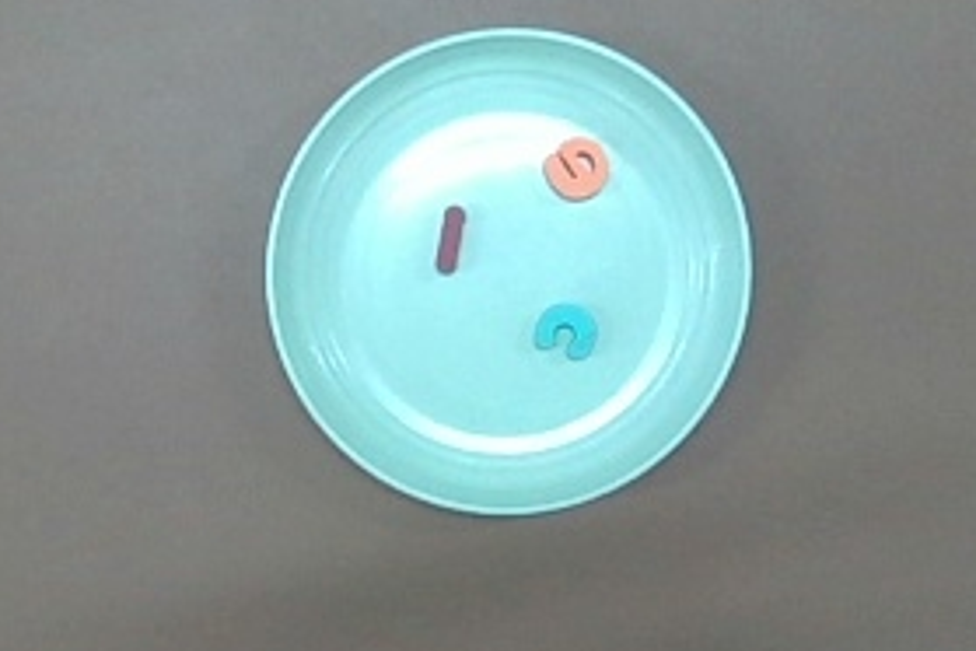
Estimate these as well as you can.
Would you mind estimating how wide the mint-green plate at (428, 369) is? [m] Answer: 0.196 m.
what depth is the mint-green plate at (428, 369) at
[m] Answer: 0.576 m.
